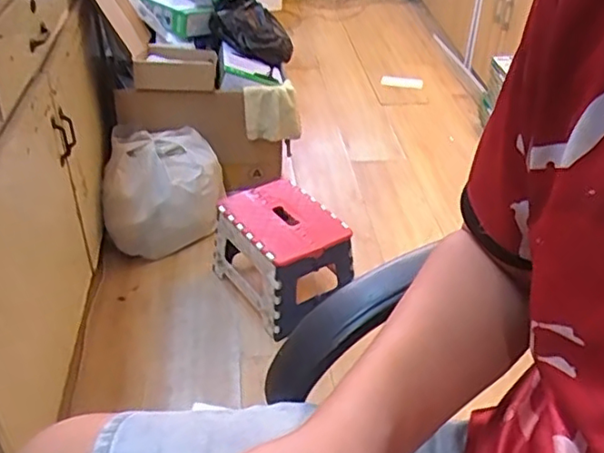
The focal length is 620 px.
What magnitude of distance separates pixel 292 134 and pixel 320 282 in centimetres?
50.0

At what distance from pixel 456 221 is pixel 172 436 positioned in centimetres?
148.0

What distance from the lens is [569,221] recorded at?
11.65 inches

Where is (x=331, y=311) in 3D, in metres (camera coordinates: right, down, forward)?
(0.025, 0.074, 0.533)

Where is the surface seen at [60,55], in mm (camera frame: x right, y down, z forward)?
(-493, -348, 1282)

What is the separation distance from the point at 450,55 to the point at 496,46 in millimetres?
481

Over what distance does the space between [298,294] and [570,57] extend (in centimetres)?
108.3

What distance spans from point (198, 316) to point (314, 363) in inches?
37.09

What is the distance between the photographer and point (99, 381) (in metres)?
1.232

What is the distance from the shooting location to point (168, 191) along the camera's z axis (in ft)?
4.970

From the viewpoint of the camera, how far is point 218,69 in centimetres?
164.9

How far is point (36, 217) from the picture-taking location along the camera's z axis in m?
1.133

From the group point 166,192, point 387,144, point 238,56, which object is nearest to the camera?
point 166,192

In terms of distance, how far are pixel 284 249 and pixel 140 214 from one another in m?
0.403

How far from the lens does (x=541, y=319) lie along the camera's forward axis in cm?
32.4

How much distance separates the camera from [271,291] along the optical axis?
129.9 centimetres

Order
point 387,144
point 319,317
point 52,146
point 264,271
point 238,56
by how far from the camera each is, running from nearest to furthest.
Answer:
point 319,317 < point 52,146 < point 264,271 < point 238,56 < point 387,144

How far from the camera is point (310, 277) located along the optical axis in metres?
1.335

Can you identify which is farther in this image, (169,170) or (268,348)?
(169,170)

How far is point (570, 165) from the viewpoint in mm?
289

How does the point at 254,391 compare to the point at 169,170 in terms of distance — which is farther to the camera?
the point at 169,170

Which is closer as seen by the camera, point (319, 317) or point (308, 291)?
point (319, 317)

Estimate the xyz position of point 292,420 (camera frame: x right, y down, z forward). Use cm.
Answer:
(-0.8, 15.6, 49.7)
